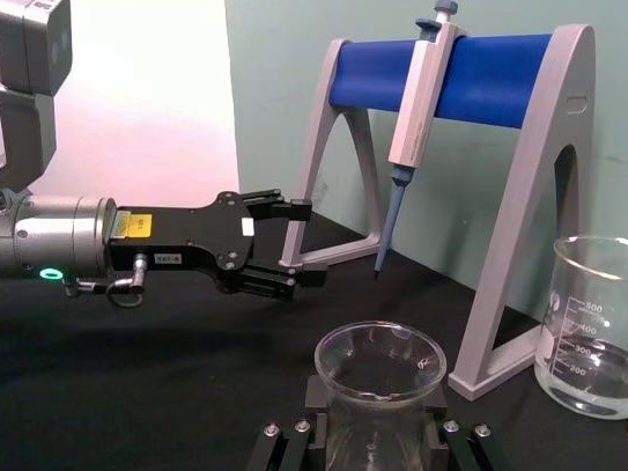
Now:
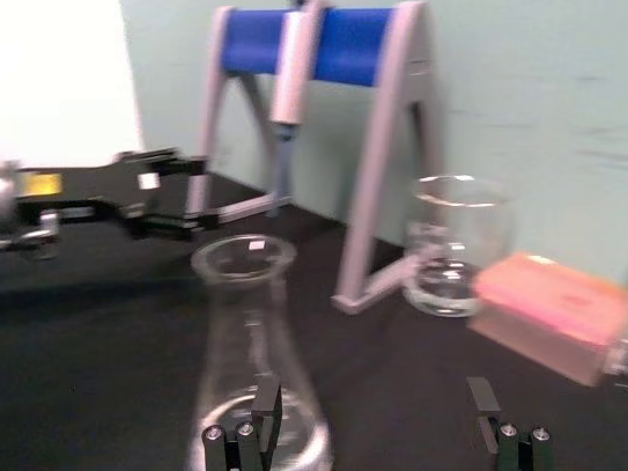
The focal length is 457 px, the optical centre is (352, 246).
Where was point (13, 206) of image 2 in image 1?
[103, 249]
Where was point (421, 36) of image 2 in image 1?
[581, 68]
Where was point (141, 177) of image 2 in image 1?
[242, 222]
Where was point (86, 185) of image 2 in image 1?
[181, 228]
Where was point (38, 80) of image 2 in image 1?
[153, 114]
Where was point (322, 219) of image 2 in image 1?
[425, 270]
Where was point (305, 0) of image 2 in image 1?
[436, 28]
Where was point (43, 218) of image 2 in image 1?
[134, 264]
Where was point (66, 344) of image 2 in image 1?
[144, 401]
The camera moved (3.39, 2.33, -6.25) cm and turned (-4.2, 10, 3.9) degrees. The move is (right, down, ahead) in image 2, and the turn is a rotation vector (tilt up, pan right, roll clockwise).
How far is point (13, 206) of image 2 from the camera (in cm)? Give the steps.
Match in image 1: (103, 249)
Lens distortion: small
Corrected for the turn = (103, 249) rotated by (4.2, -10, -3.9) degrees = (-13, 236)
Shift in y = 236 − 206 = 30 px
Pixels from centre = 236 − 246 = -10 px
Depth = (focal length × move down − pixels from centre × move ahead) / shift = (457 × 2.33 − (-10) × (-6.25)) / 30 = (1064.81 − 62.5) / 30 = 1002.31 / 30 = 33.4 cm
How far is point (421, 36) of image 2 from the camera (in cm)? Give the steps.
Match in image 1: (581, 68)
Lens distortion: small
Corrected for the turn = (581, 68) rotated by (4.2, -10, -3.9) degrees = (481, 29)
Shift in x = 481 − 421 = 60 px
Pixels from centre = 481 − 352 = 129 px
Depth = (focal length × move right − pixels from centre × move ahead) / shift = (457 × 3.39 − 129 × (-6.25)) / 60 = (1549.23 − (-806.25)) / 60 = 2355.48 / 60 = 39.3 cm
